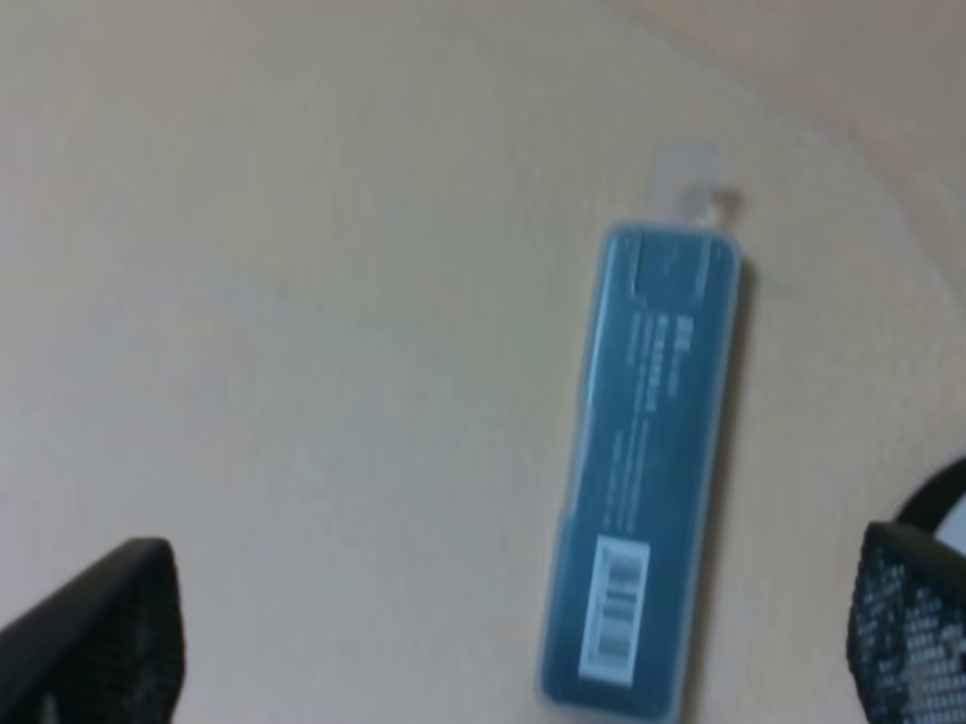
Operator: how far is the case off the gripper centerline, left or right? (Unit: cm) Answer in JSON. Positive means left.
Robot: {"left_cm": -4}
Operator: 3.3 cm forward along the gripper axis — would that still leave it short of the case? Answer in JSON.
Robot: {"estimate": true}
